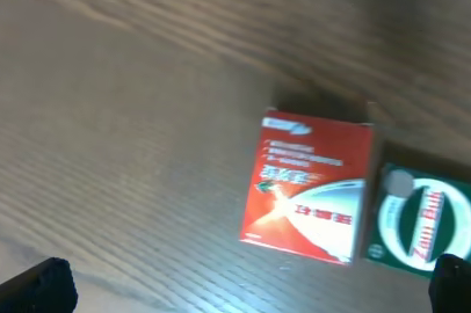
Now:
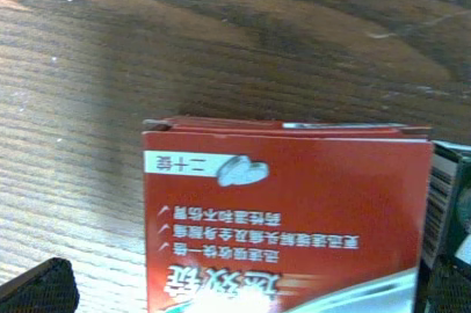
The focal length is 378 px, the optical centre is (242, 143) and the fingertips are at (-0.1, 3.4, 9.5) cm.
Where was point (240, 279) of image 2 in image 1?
[291, 173]
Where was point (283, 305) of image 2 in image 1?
[308, 186]
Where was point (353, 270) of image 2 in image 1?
[338, 175]
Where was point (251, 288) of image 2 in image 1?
[295, 177]
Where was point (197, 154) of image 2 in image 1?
[284, 121]
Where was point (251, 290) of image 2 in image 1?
[295, 178]
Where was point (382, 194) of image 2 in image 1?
[353, 145]
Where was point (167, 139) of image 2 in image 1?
[273, 114]
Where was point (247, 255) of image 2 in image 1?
[296, 163]
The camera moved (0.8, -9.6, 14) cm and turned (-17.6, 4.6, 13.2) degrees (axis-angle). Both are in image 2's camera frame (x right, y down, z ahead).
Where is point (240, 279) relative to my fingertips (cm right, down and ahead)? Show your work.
Match in image 1: (291, 173)
Lens distortion: small
Without the rotation = (291, 173) rotated by (17.6, -4.6, -13.2) degrees = (253, 48)
Shift in y = 48 − 279 = -231 px
Pixels from centre = 48 − 143 = -95 px
Depth = (focal length × move down − pixels from centre × move ahead) / shift = (378 × (-9.6) − (-95) × 14) / (-231) = (-3628.8 − (-1330)) / (-231) = -2298.8 / (-231) = 10.0 cm
Right of the camera = (x − centre x) × depth / focal length = (240 − 242) × 10.0 / 378 = -0.1 cm
Down from the camera = (y − centre y) × depth / focal length = (279 − 143) × 10.0 / 378 = 3.6 cm
From the fingertips = (right, down, depth) − fingertips = (-0.1, 3.6, 10.0) − (-0.1, 3.4, 9.5) = (0.0, 0.2, 0.5) cm
Between the fingers? yes
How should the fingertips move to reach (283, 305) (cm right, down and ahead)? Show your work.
Match in image 1: (308, 186)
Lens distortion: small
Without the rotation = (308, 186) rotated by (17.6, -4.6, -13.2) degrees = (273, 57)
Shift in y = 57 − 305 = -248 px
Pixels from centre = 57 − 143 = -86 px
Depth = (focal length × move down − pixels from centre × move ahead) / shift = (378 × (-9.6) − (-86) × 14) / (-248) = (-3628.8 − (-1204)) / (-248) = -2424.8 / (-248) = 9.8 cm
Right of the camera = (x − centre x) × depth / focal length = (283 − 242) × 9.8 / 378 = 1.1 cm
Down from the camera = (y − centre y) × depth / focal length = (305 − 143) × 9.8 / 378 = 4.2 cm
From the fingertips = (right, down, depth) − fingertips = (1.1, 4.2, 9.8) − (-0.1, 3.4, 9.5) = (1.2, 0.8, 0.3) cm
Between the fingers? yes
